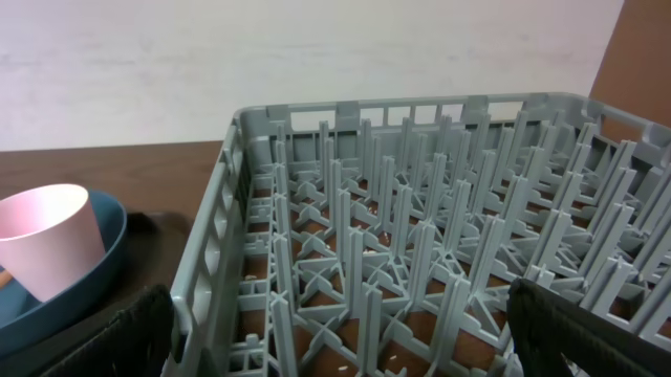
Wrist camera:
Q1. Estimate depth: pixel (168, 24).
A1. around 19.4 in

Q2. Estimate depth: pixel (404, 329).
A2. around 9.9 in

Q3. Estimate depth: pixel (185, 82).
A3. around 21.2 in

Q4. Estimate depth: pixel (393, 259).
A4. around 12.5 in

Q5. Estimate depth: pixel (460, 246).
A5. around 12.9 in

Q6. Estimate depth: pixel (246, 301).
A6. around 11.2 in

